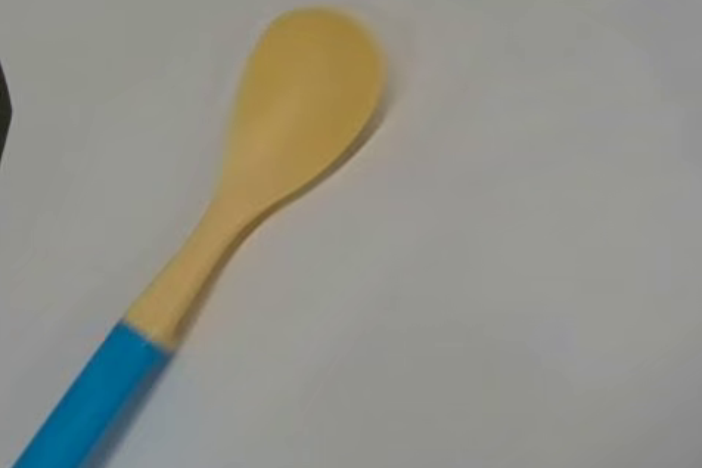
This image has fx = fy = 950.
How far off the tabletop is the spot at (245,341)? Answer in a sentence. Its height is 0.0 cm.
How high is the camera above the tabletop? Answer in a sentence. The camera is at 24.5 cm.
